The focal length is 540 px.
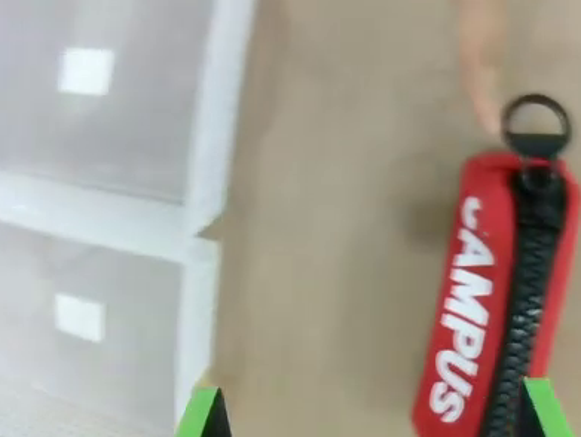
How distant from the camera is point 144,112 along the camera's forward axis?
0.40 metres

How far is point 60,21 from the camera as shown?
0.41 m

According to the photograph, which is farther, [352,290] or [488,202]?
[352,290]

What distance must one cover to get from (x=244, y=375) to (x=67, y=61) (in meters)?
0.29

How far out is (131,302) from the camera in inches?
17.05

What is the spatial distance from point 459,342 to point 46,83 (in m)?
0.38

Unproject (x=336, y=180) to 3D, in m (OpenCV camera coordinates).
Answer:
(0.032, -0.026, 0.371)

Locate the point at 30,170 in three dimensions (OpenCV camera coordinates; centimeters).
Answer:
(-23.1, -4.4, 43.8)

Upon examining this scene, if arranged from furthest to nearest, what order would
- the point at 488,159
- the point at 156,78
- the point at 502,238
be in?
the point at 156,78 > the point at 488,159 > the point at 502,238

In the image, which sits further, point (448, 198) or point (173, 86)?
point (173, 86)

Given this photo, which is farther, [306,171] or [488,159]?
[306,171]

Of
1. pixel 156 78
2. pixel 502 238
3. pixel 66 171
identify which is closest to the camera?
pixel 502 238

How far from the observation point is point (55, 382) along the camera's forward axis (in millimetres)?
478

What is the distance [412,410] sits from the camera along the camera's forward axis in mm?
386

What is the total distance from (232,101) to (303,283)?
13.9cm

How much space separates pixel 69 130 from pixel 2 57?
109 millimetres

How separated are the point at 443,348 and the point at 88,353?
1.021 feet

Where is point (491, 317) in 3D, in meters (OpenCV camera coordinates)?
(0.112, 0.055, 0.283)

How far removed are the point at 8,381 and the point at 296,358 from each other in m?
0.32

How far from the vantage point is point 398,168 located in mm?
358

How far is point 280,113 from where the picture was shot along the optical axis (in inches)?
14.71

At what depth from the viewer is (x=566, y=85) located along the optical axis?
31.6 centimetres

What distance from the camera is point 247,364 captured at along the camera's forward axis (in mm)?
417
